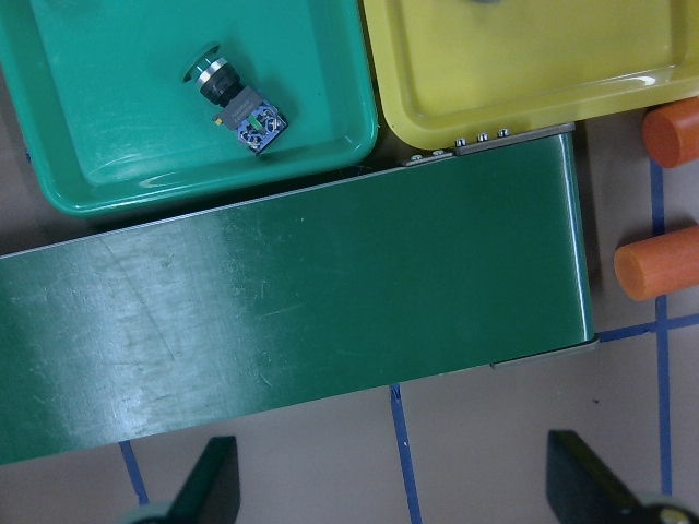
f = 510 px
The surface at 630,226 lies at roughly 42.2 cm from the camera.
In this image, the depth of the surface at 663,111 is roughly 37.1 cm.
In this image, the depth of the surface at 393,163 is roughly 40.1 cm.
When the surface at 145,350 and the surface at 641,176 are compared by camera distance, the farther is the surface at 641,176.
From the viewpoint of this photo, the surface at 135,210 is 38.4 cm away.
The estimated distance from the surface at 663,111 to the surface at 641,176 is 5.8 cm.
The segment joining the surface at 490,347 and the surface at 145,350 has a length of 24.3 cm.
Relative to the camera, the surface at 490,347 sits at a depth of 36.1 cm.
